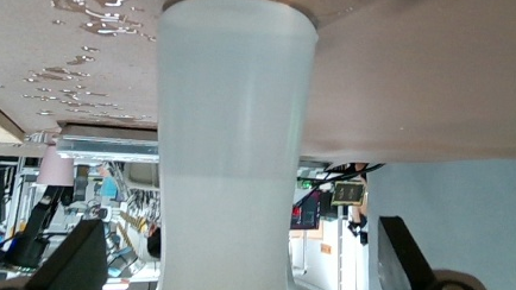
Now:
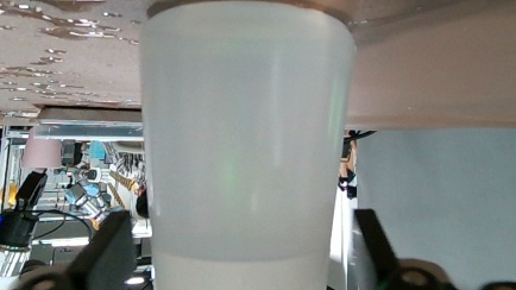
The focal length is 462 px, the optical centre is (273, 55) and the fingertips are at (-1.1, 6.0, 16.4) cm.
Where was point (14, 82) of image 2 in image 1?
[47, 88]
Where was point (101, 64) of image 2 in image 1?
[124, 65]
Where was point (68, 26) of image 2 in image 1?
[103, 21]
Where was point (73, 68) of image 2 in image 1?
[100, 69]
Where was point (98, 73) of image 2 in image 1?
[120, 75]
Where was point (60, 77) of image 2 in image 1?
[87, 81]
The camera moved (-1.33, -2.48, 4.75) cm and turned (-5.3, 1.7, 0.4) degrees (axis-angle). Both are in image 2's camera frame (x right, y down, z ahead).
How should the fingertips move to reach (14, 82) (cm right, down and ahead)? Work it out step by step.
In image 1: (47, 88)
Lens distortion: small
With the camera's turn undone = (47, 88) rotated by (5.3, -1.7, -0.4) degrees = (30, 47)
Shift in y = 47 - 82 = -35 px
Pixels from centre = 47 - 55 = -8 px
Depth = (focal length × move down - pixels from centre × move ahead) / shift = (462 × (-2.48) - (-8) × 4.75) / (-35) = (-1145.76 - (-38)) / (-35) = -1107.76 / (-35) = 31.7 cm
Right of the camera ≈ -18.0 cm
Down from the camera ≈ 1.9 cm
From the fingertips = (right, down, depth) - fingertips = (-18.0, 1.9, 31.7) - (-1.1, 6.0, 16.4) = (-16.9, -4.1, 15.3) cm
Is that point where the fingertips would close? no
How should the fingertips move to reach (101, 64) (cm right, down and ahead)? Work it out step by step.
In image 1: (124, 65)
Lens distortion: small
With the camera's turn undone = (124, 65) rotated by (5.3, -1.7, -0.4) degrees = (108, 23)
Shift in y = 23 - 64 = -41 px
Pixels from centre = 23 - 55 = -32 px
Depth = (focal length × move down - pixels from centre × move ahead) / shift = (462 × (-2.48) - (-32) × 4.75) / (-41) = (-1145.76 - (-152)) / (-41) = -993.76 / (-41) = 24.2 cm
Right of the camera = (x - centre x) × depth / focal length = (101 - 273) × 24.2 / 462 = -9.0 cm
Down from the camera = (y - centre y) × depth / focal length = (64 - 55) × 24.2 / 462 = 0.5 cm
From the fingertips = (right, down, depth) - fingertips = (-9.0, 0.5, 24.2) - (-1.1, 6.0, 16.4) = (-7.9, -5.5, 7.8) cm
Is that point where the fingertips would close? no
